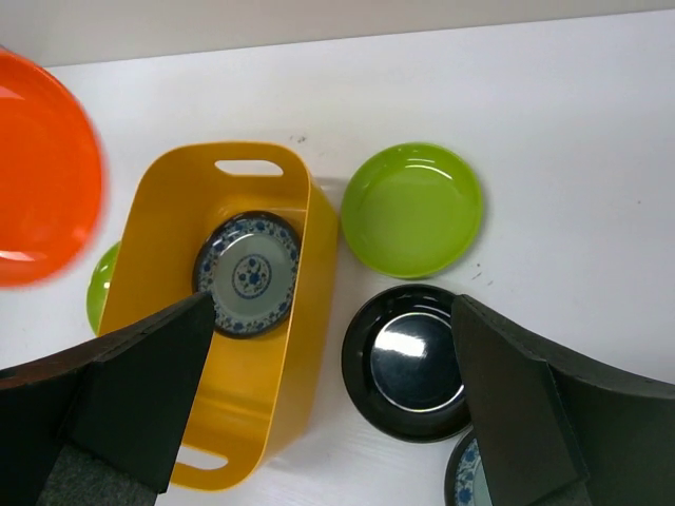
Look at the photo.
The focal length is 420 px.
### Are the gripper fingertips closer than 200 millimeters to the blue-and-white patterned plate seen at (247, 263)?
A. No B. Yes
A

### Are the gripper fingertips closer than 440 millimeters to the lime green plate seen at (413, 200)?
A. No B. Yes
B

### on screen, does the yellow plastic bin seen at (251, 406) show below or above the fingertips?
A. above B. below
B

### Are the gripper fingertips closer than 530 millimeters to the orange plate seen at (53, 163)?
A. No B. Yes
B

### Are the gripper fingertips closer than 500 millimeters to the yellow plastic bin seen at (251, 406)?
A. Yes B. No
A

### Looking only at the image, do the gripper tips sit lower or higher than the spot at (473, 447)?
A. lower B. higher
B

